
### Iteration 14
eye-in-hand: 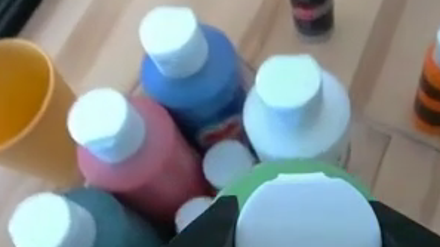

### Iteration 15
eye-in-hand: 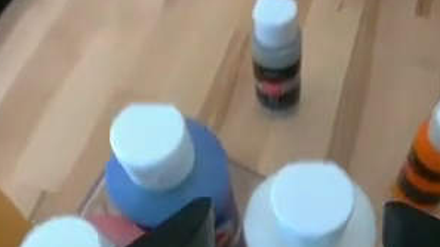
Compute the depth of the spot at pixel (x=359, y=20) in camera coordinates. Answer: Around 40.4 centimetres
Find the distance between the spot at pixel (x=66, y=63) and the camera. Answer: Around 41.8 centimetres
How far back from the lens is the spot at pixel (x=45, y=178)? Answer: Around 36.2 centimetres
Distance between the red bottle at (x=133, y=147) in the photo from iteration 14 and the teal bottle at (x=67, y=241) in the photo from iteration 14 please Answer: Around 5.0 centimetres
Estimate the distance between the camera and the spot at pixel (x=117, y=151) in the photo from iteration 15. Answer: Around 16.8 centimetres
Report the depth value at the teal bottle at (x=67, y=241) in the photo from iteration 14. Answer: Around 19.2 centimetres
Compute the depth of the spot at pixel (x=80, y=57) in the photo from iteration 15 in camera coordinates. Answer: Around 42.0 centimetres
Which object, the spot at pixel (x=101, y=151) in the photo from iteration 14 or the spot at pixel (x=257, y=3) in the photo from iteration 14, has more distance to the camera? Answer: The spot at pixel (x=257, y=3) in the photo from iteration 14
